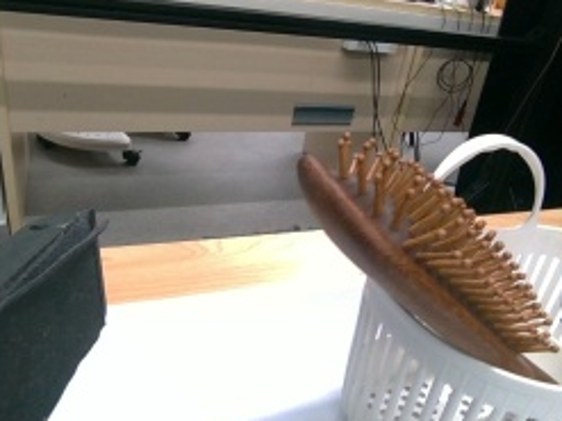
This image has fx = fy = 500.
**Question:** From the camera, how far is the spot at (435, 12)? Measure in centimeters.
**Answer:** Relative to the camera, the spot at (435, 12) sits at a depth of 145.6 centimeters.

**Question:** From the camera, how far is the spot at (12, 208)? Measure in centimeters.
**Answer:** Relative to the camera, the spot at (12, 208) sits at a depth of 130.5 centimeters.

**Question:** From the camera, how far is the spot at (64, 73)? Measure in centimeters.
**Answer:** Relative to the camera, the spot at (64, 73) sits at a depth of 120.1 centimeters.

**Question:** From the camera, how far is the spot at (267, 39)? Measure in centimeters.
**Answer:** Relative to the camera, the spot at (267, 39) sits at a depth of 132.6 centimeters.

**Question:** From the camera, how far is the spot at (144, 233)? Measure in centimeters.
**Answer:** Relative to the camera, the spot at (144, 233) sits at a depth of 149.9 centimeters.

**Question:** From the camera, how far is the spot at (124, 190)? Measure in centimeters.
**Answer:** Relative to the camera, the spot at (124, 190) sits at a depth of 169.7 centimeters.

